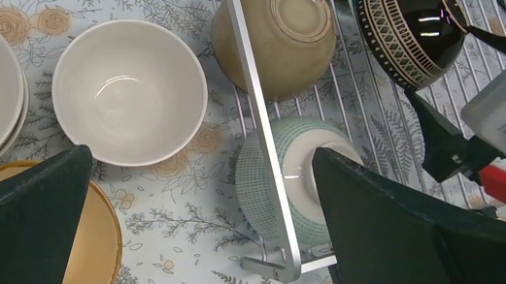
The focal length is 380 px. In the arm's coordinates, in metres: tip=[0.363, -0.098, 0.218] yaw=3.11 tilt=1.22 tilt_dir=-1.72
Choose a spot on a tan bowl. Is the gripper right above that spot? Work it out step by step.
Tan bowl: at (286, 36)
Going straight down, the gripper lands at: (134, 198)
Error right in the image ≈ 0.093 m
Error up in the image ≈ 0.114 m
Image right, in the arm's axes = (cos(yaw), sin(yaw)) = (cos(3.11), sin(3.11)) = (-1.000, 0.032)
Image up, in the arm's axes = (-sin(yaw), cos(yaw)) = (-0.032, -1.000)
Move = error right · image right + error up · image up = 0.093 · (-1.000, 0.032) + 0.114 · (-0.032, -1.000) = (-0.097, -0.111) m
Goal = tip + move = (0.363, -0.098) + (-0.097, -0.111) = (0.266, -0.209) m
Length of the move = √((-0.097)² + (-0.111)²) = 0.147 m
Lined up (within 0.02 m)? 0.147 ≥ 0.02, so no
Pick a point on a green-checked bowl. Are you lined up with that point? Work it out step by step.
Green-checked bowl: at (290, 179)
Going straight down, the gripper lands at: (134, 198)
Error right in the image ≈ 0.097 m
Error up in the image ≈ 0.008 m
Image right, in the arm's axes = (cos(yaw), sin(yaw)) = (cos(3.11), sin(3.11)) = (-1.000, 0.032)
Image up, in the arm's axes = (-sin(yaw), cos(yaw)) = (-0.032, -1.000)
Move = error right · image right + error up · image up = 0.097 · (-1.000, 0.032) + 0.008 · (-0.032, -1.000) = (-0.097, -0.005) m
Goal = tip + move = (0.363, -0.098) + (-0.097, -0.005) = (0.266, -0.103) m
Length of the move = √((-0.097)² + (-0.005)²) = 0.097 m
Lined up (within 0.02 m)? 0.097 ≥ 0.02, so no
